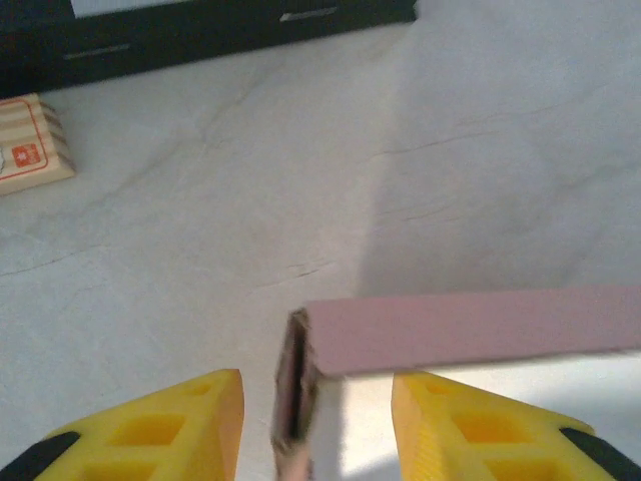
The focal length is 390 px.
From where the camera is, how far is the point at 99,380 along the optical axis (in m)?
0.154

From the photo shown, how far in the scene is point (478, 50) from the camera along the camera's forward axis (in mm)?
192

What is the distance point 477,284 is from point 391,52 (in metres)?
0.116

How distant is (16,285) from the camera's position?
15.1 centimetres

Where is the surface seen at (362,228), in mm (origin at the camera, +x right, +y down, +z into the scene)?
(21, -6, 176)

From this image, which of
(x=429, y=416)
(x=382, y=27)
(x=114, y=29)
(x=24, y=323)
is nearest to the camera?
(x=429, y=416)

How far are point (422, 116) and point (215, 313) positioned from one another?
0.129m

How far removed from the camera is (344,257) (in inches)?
6.86

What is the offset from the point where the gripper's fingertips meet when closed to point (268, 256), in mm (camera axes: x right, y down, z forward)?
(-20, -29, 76)

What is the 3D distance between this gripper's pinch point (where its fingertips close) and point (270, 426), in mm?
85

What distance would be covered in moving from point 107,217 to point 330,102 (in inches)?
4.19

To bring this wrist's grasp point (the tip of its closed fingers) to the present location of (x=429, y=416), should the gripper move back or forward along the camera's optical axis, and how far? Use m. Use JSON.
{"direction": "back", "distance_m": 0.025}

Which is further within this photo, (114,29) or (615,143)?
(615,143)

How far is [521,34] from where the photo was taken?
0.197 m

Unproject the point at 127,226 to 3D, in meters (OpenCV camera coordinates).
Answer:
(-0.076, -0.006, 0.159)

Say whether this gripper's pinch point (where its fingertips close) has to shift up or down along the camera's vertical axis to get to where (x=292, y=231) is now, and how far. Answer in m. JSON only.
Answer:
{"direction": "up", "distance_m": 0.039}

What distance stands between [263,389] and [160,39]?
5.59 inches

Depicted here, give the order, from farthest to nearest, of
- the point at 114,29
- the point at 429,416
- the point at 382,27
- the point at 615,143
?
the point at 615,143 → the point at 382,27 → the point at 114,29 → the point at 429,416

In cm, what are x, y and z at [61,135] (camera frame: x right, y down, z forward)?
(-9.9, -4.2, 15.3)

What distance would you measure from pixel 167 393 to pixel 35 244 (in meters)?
0.114

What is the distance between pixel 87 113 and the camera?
0.519 feet

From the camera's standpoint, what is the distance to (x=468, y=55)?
19.1 centimetres

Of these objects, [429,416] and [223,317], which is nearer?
[429,416]

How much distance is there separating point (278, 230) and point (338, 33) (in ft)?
0.305

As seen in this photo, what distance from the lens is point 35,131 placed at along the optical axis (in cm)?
14.1

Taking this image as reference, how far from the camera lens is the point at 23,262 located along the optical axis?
15.1cm

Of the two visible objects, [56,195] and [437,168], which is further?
[437,168]
